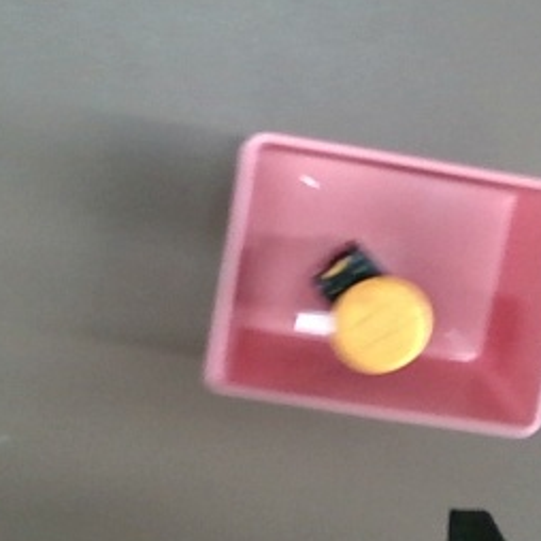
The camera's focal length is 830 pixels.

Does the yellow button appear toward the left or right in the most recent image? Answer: right
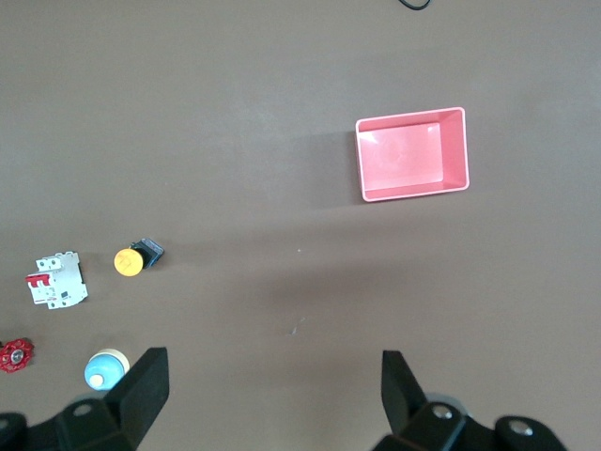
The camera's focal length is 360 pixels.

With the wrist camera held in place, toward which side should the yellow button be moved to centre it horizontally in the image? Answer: right
